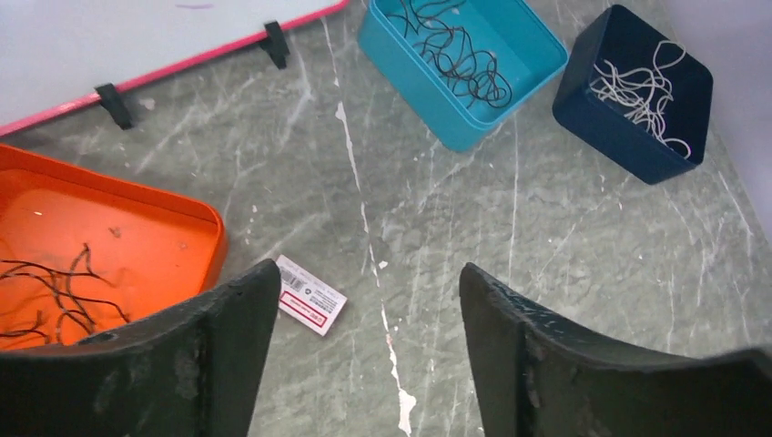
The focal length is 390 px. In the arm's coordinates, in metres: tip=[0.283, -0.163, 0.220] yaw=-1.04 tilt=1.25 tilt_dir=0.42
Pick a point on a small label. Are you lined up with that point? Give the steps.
Small label: pixel (312, 302)
Where the gripper would land if lowered vertically: (303, 318)
Error right in the picture: about 0.007 m
Error up in the picture: about 0.013 m
Picture right, in the arm's axes = (cos(yaw), sin(yaw)) = (cos(-1.04), sin(-1.04)) = (0.506, -0.862)
Picture up, in the arm's axes = (-sin(yaw), cos(yaw)) = (0.862, 0.506)
Move = error right * picture right + error up * picture up = 0.007 * (0.506, -0.862) + 0.013 * (0.862, 0.506) = (0.015, 0.001) m
Goal = tip + move = (0.283, -0.163) + (0.015, 0.001) = (0.298, -0.162) m
Length of the move = sqrt(0.015^2 + 0.001^2) = 0.015 m
Lined up (within 0.02 m)? 0.015 < 0.02, so yes
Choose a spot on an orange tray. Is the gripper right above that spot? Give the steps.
Orange tray: pixel (151, 232)
Where the gripper would land if lowered vertically: (303, 318)
Error right in the picture: about -0.127 m
Error up in the picture: about 0.064 m
Picture right, in the arm's axes = (cos(yaw), sin(yaw)) = (cos(-1.04), sin(-1.04)) = (0.506, -0.862)
Picture up, in the arm's axes = (-sin(yaw), cos(yaw)) = (0.862, 0.506)
Move = error right * picture right + error up * picture up = -0.127 * (0.506, -0.862) + 0.064 * (0.862, 0.506) = (-0.009, 0.142) m
Goal = tip + move = (0.283, -0.163) + (-0.009, 0.142) = (0.274, -0.021) m
Length of the move = sqrt((-0.009)^2 + 0.142^2) = 0.142 m
Lined up (within 0.02 m)? 0.142 >= 0.02, so no
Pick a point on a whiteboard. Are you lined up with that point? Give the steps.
Whiteboard: pixel (78, 45)
Where the gripper would land if lowered vertically: (303, 318)
Error right in the picture: about -0.192 m
Error up in the picture: about 0.194 m
Picture right, in the arm's axes = (cos(yaw), sin(yaw)) = (cos(-1.04), sin(-1.04)) = (0.506, -0.862)
Picture up, in the arm's axes = (-sin(yaw), cos(yaw)) = (0.862, 0.506)
Move = error right * picture right + error up * picture up = -0.192 * (0.506, -0.862) + 0.194 * (0.862, 0.506) = (0.070, 0.264) m
Goal = tip + move = (0.283, -0.163) + (0.070, 0.264) = (0.353, 0.101) m
Length of the move = sqrt(0.070^2 + 0.264^2) = 0.273 m
Lined up (within 0.02 m)? 0.273 >= 0.02, so no
